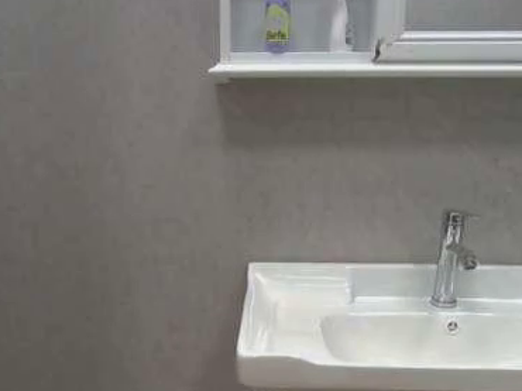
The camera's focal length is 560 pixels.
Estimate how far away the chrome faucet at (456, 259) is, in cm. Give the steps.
Real size ≈ 18.9 cm
Edge pixels: (450, 307), (464, 212)
Size in the image = sqrt((464 - 450)^2 + (307 - 212)^2) = 96 px
Distance = focal length * real size / size in the image = 560 * 18.9 / 96 = 110.2 cm
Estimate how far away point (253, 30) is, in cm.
106.9
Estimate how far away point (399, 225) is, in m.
1.142
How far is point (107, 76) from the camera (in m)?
1.103
